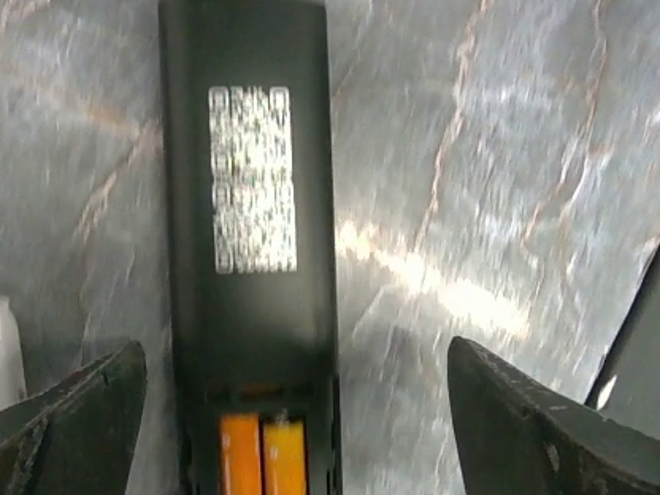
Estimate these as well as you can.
Estimate the camera's range to the point at <207, 400>. Report lengths in centimeters. Tell me briefly.
Answer: Roughly 13.9 cm from the viewpoint.
Estimate the camera's range to the point at <330, 452>. Report lengths in centimeters. Tell me briefly.
Answer: Roughly 14.8 cm from the viewpoint.
Estimate the camera's range to the point at <510, 392>. Report lengths in centimeters. Tell me briefly.
Answer: Roughly 11.0 cm from the viewpoint.
Estimate the camera's range to the point at <659, 427>. Report lengths in centimeters. Tell me briefly.
Answer: Roughly 17.8 cm from the viewpoint.
Estimate the camera's range to the point at <145, 464>. Report lengths in centimeters. Tell me briefly.
Answer: Roughly 15.0 cm from the viewpoint.
